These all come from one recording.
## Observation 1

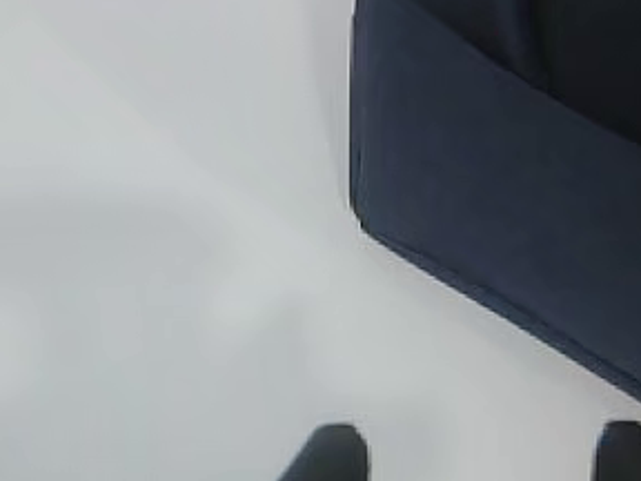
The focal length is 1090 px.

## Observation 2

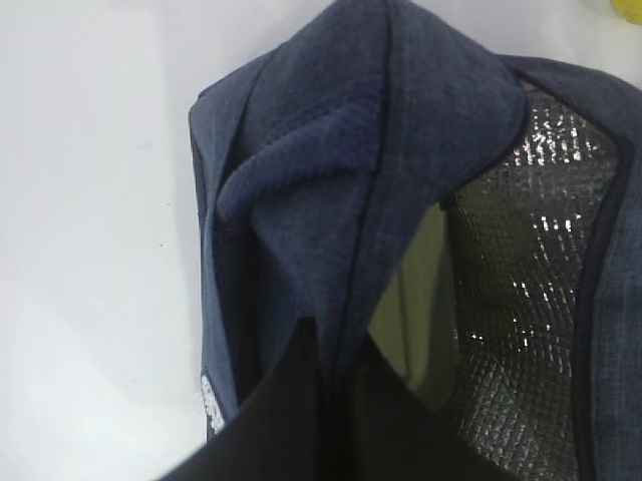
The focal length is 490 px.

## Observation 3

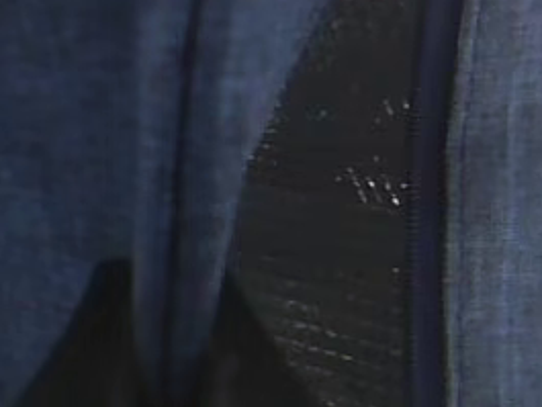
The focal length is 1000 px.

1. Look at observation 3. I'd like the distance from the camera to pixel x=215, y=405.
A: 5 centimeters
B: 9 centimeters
B
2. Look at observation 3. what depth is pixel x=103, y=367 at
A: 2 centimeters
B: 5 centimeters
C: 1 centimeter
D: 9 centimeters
D
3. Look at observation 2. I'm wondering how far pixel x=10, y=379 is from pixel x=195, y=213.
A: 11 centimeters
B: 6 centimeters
A
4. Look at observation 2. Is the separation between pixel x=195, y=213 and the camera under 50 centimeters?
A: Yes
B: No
A
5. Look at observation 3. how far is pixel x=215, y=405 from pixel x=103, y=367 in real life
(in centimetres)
1 centimeter.
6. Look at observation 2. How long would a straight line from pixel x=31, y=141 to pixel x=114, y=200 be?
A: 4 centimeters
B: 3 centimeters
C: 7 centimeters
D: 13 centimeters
A
